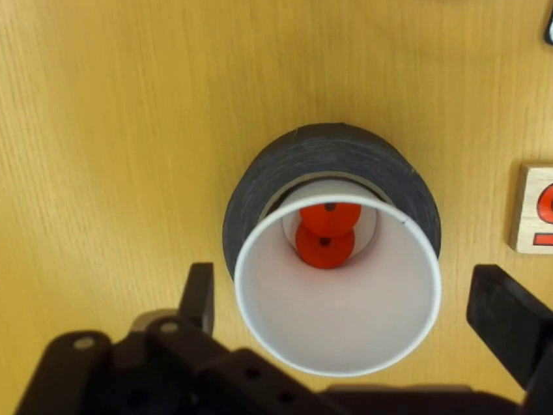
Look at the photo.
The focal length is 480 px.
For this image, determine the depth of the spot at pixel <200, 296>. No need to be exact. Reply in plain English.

The distance from the camera to the spot at pixel <200, 296> is 13 cm.

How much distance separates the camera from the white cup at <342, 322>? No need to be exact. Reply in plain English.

The white cup at <342, 322> lies at roughly 25 cm from the camera.

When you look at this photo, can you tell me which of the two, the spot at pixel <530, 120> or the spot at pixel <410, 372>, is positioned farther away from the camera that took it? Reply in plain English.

When the spot at pixel <530, 120> and the spot at pixel <410, 372> are compared by camera distance, the farther is the spot at pixel <410, 372>.

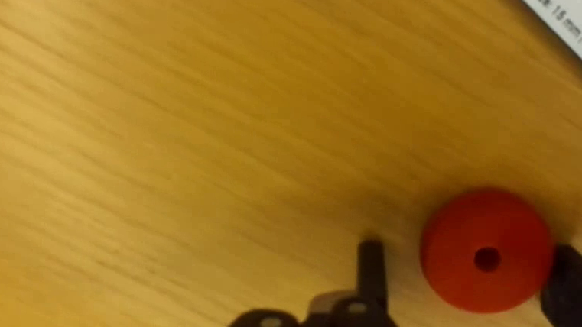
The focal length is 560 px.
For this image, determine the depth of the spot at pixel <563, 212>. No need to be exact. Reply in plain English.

The distance from the camera to the spot at pixel <563, 212> is 15 cm.

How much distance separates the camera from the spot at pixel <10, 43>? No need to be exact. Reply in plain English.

The spot at pixel <10, 43> lies at roughly 16 cm from the camera.

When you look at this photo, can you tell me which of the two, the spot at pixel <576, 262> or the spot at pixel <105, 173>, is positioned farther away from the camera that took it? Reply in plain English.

When the spot at pixel <576, 262> and the spot at pixel <105, 173> are compared by camera distance, the farther is the spot at pixel <105, 173>.

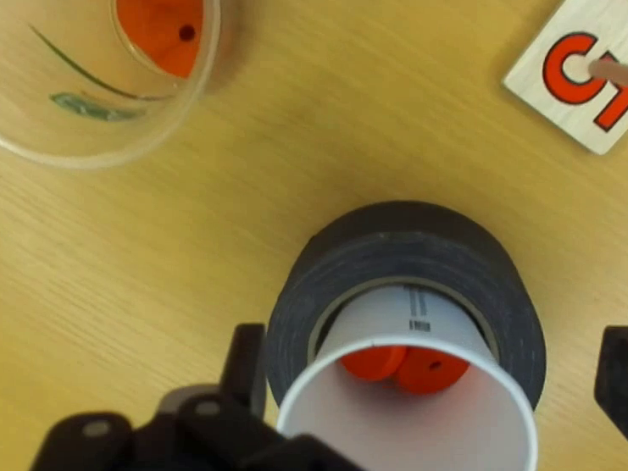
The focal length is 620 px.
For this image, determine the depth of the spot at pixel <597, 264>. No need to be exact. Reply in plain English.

The distance from the camera to the spot at pixel <597, 264> is 29 cm.

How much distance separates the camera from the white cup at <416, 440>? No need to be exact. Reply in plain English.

The white cup at <416, 440> lies at roughly 26 cm from the camera.

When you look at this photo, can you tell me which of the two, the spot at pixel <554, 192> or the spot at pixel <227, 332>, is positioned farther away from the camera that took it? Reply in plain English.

When the spot at pixel <554, 192> and the spot at pixel <227, 332> are compared by camera distance, the farther is the spot at pixel <227, 332>.

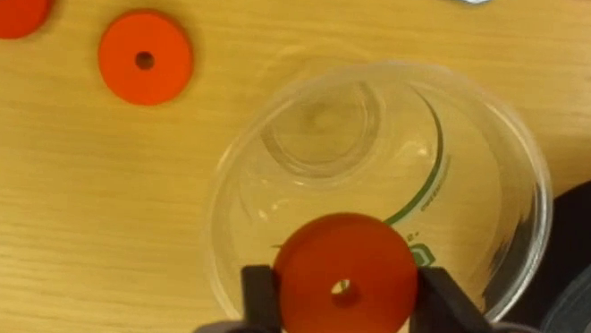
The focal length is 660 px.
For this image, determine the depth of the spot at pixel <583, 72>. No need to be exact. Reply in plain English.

The distance from the camera to the spot at pixel <583, 72> is 29 cm.

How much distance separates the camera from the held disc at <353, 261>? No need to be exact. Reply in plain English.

The held disc at <353, 261> lies at roughly 16 cm from the camera.

